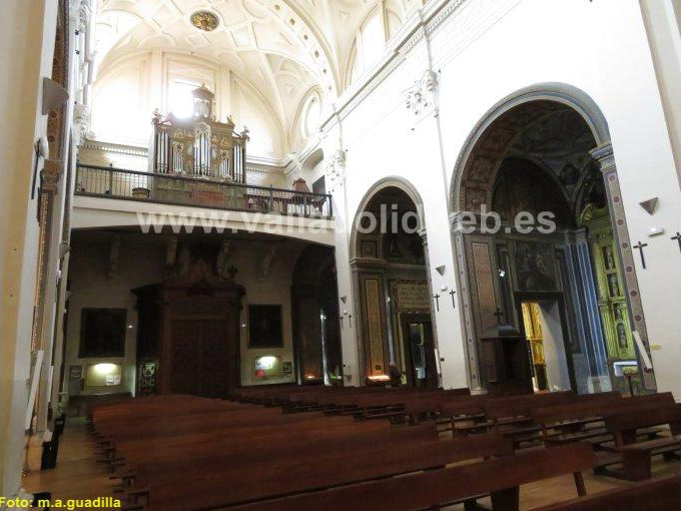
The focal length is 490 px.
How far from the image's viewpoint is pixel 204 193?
12781mm

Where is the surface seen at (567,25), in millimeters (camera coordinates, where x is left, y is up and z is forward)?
(-3348, 3393, 7285)

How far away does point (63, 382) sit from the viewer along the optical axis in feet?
40.5

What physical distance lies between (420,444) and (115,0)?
1459 centimetres

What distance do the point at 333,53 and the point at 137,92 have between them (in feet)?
22.3

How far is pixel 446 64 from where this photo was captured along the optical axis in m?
9.75

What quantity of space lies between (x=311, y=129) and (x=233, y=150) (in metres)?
2.90

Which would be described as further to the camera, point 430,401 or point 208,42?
point 208,42

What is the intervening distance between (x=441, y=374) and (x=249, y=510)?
799 cm

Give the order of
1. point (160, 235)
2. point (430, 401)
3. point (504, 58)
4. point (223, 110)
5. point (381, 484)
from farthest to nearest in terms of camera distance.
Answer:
point (223, 110) → point (160, 235) → point (504, 58) → point (430, 401) → point (381, 484)

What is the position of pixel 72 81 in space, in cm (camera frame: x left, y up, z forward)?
(343, 223, 633)

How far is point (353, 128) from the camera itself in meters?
13.1

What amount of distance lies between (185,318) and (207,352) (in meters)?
1.12

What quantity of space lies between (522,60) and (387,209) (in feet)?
17.2

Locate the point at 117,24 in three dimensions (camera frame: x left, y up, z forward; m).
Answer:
(6.37, 6.60, 14.10)

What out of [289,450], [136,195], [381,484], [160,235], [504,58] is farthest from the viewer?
[160,235]

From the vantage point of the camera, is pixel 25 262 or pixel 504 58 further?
pixel 504 58

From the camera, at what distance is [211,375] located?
13.5 meters

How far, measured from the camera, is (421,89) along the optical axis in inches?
402

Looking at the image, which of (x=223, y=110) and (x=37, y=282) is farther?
(x=223, y=110)

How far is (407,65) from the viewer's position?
10.9m

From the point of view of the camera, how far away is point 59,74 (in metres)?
5.30

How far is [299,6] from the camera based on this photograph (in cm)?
1338
